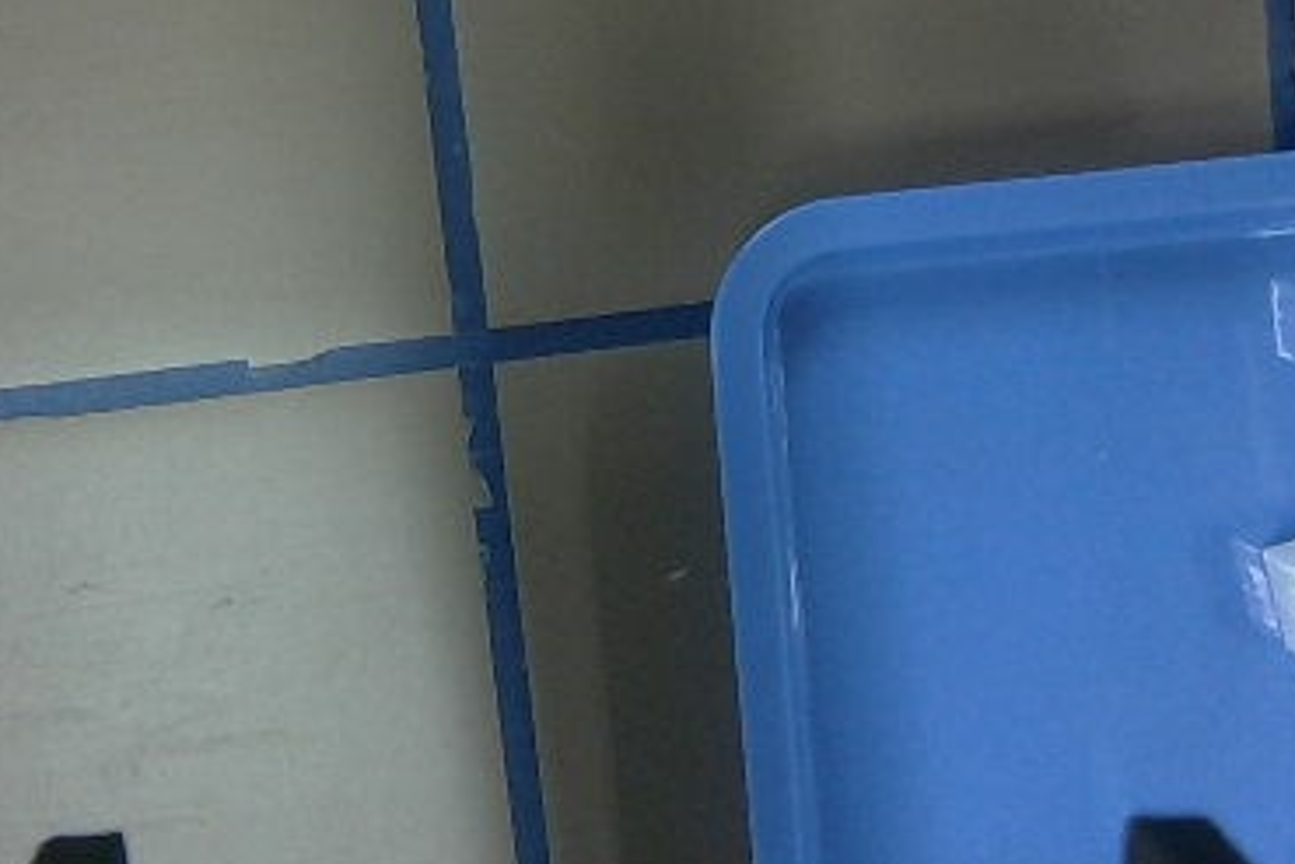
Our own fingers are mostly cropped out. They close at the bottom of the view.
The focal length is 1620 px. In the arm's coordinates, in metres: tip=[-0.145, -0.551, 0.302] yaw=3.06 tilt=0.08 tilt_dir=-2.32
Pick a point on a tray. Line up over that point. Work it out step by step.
Tray: pixel (1020, 404)
Spot straight below the gripper: (489, 425)
Gap right in the image ≈ 0.153 m
Gap up in the image ≈ 0.002 m
Image right, in the arm's axes = (cos(yaw), sin(yaw)) = (cos(3.06), sin(3.06)) = (-0.997, 0.082)
Image up, in the arm's axes = (-sin(yaw), cos(yaw)) = (-0.082, -0.997)
Move = gap right · image right + gap up · image up = 0.153 · (-0.997, 0.082) + 0.002 · (-0.082, -0.997) = (-0.153, 0.011) m
Target = tip + move = (-0.145, -0.551) + (-0.153, 0.011) = (-0.298, -0.540) m
Distance to move = √((-0.153)² + 0.011²) = 0.153 m
Lined up to begin with (within 0.02 m)? 0.153 ≥ 0.02, so no
